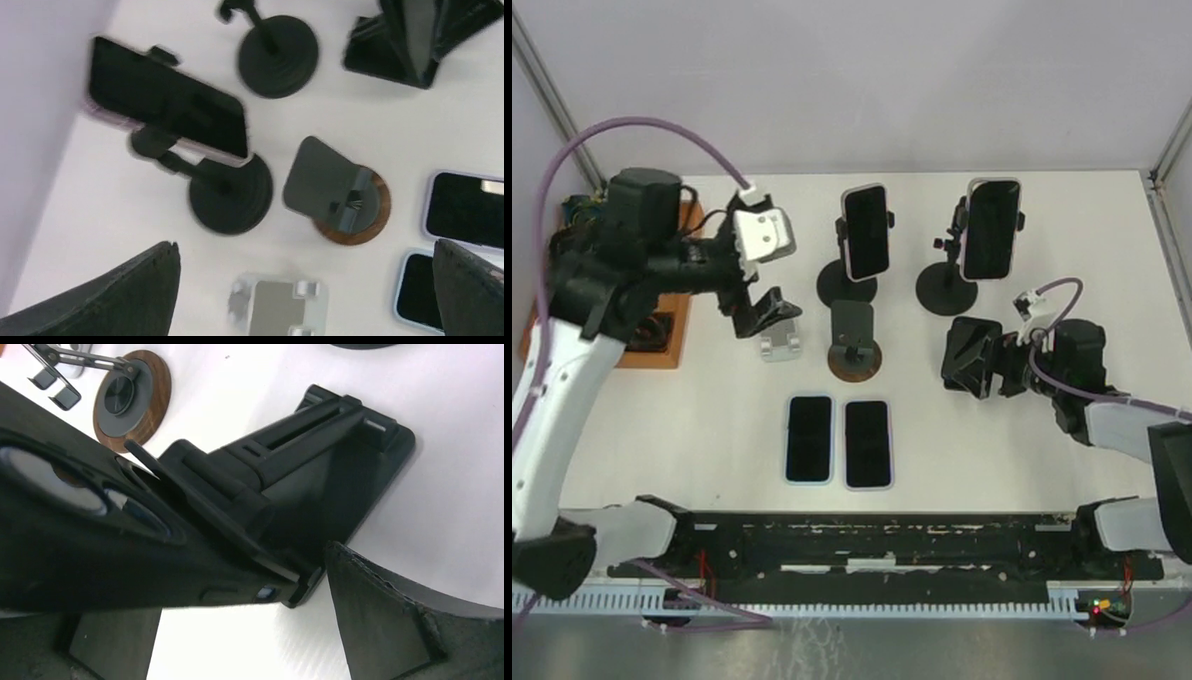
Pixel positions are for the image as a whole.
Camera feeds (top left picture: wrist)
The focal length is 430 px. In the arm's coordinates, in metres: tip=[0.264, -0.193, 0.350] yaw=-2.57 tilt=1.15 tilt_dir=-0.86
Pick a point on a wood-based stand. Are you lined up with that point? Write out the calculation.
Wood-based stand: at (338, 198)
Spot straight below the gripper: (406, 284)
Offset right in the image ≈ -0.053 m
Offset up in the image ≈ 0.080 m
Image right, in the arm's axes = (cos(yaw), sin(yaw)) = (cos(-2.57), sin(-2.57)) = (-0.841, -0.541)
Image up, in the arm's axes = (-sin(yaw), cos(yaw)) = (0.541, -0.841)
Move = offset right * image right + offset up * image up = -0.053 * (-0.841, -0.541) + 0.080 * (0.541, -0.841) = (0.088, -0.039) m
Goal = tip + move = (0.264, -0.193) + (0.088, -0.039) = (0.352, -0.232) m
Distance to move = sqrt(0.088^2 + (-0.039)^2) = 0.096 m
Lined up (within 0.02 m)? 0.096 >= 0.02, so no
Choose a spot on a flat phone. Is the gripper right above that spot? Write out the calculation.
Flat phone: at (502, 215)
Spot straight below the gripper: (406, 284)
Offset right in the image ≈ 0.100 m
Offset up in the image ≈ 0.065 m
Image right, in the arm's axes = (cos(yaw), sin(yaw)) = (cos(-2.57), sin(-2.57)) = (-0.841, -0.541)
Image up, in the arm's axes = (-sin(yaw), cos(yaw)) = (0.541, -0.841)
Move = offset right * image right + offset up * image up = 0.100 * (-0.841, -0.541) + 0.065 * (0.541, -0.841) = (-0.049, -0.109) m
Goal = tip + move = (0.264, -0.193) + (-0.049, -0.109) = (0.215, -0.302) m
Distance to move = sqrt((-0.049)^2 + (-0.109)^2) = 0.120 m
Lined up (within 0.02 m)? 0.120 >= 0.02, so no
